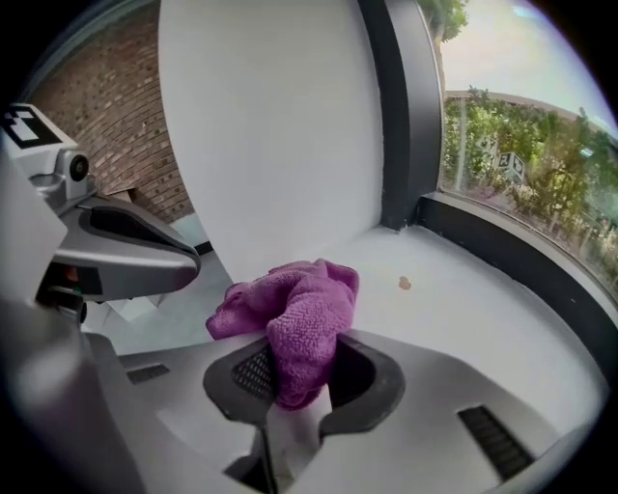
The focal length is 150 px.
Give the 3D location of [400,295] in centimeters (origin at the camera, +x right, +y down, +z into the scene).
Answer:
(9.2, 4.5, 13.0)

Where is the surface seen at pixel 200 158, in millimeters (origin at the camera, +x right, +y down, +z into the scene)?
(-95, -81, 99)

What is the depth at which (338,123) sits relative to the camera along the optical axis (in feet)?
0.44

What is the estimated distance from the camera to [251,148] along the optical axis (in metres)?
0.11

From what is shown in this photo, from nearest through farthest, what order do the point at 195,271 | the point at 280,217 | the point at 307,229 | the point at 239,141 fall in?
1. the point at 195,271
2. the point at 239,141
3. the point at 280,217
4. the point at 307,229

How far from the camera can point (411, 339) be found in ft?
0.31

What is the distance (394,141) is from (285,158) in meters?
0.15

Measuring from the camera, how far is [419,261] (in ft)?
0.52

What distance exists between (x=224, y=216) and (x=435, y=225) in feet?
0.94

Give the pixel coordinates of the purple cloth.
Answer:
(295, 303)

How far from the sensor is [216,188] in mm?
117

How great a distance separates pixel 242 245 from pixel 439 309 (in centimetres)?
21.3

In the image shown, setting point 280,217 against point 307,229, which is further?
point 307,229

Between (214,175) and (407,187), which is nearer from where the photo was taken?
(214,175)

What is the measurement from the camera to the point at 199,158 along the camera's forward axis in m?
0.10

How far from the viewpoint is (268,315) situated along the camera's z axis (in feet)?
0.35

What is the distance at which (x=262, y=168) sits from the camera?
0.417 feet

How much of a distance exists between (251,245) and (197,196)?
76mm

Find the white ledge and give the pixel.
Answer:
(464, 317)
